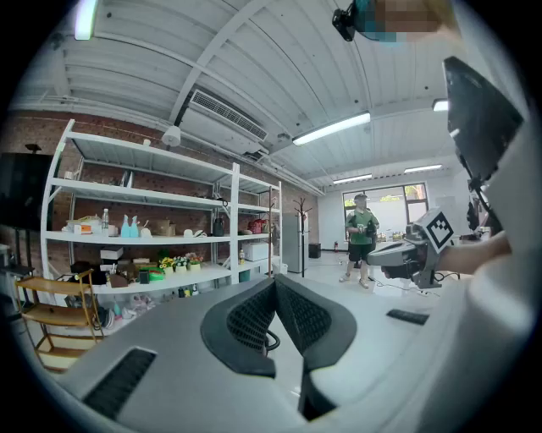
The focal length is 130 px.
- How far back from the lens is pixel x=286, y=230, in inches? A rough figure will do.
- 123 in from the camera.
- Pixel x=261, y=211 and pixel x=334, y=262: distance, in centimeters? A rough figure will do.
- Approximately 288 cm.
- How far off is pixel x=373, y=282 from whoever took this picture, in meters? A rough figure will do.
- That's 2.02 m.
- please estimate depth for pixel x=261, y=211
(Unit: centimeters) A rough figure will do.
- Roughly 251 cm.
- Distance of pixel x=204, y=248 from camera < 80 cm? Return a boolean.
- false
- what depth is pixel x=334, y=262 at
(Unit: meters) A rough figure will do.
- That's 3.69 m.
